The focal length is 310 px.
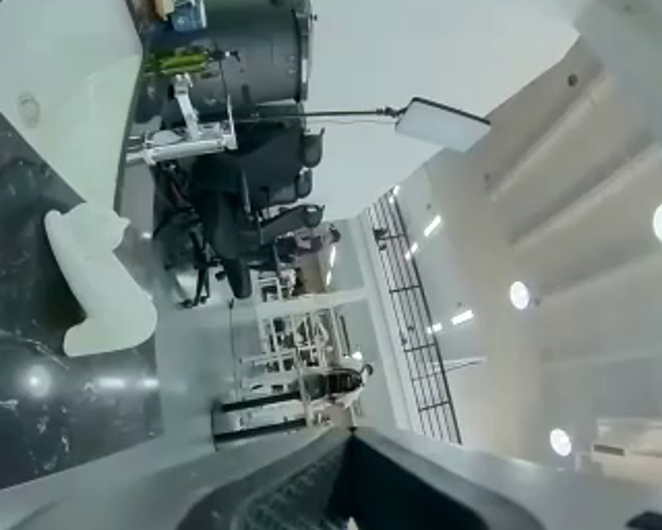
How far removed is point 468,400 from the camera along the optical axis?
6.440m

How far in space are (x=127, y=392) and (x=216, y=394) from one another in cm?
248.5

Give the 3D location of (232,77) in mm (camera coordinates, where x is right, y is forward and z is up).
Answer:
(-517, 1463, 975)

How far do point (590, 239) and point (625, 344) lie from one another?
2.031 metres

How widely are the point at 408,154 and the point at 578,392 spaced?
5.909 meters

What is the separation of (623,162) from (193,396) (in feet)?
21.545

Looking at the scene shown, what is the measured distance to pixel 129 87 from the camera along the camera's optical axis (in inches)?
19.82

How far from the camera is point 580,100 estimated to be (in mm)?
4108

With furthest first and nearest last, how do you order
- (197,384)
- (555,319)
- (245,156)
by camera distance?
(555,319) → (197,384) → (245,156)

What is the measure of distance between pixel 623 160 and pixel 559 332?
363.8 cm

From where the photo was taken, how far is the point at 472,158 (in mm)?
7269

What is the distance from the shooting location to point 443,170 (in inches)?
298.39

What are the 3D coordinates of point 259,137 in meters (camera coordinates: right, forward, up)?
(-0.442, 1.835, 0.784)

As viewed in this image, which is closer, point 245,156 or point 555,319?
point 245,156

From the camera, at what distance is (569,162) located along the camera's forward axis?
488.0cm

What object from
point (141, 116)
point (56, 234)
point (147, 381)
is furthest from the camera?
point (141, 116)

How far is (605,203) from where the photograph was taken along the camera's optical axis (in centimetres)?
433.8

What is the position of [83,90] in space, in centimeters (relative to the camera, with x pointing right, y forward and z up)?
(-34.4, 34.1, 24.3)

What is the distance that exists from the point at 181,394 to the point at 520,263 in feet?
23.789

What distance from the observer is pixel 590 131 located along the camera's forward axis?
4258mm

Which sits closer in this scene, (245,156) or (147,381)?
(147,381)

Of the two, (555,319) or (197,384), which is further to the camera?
(555,319)

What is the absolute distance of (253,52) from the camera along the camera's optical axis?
1.367 meters
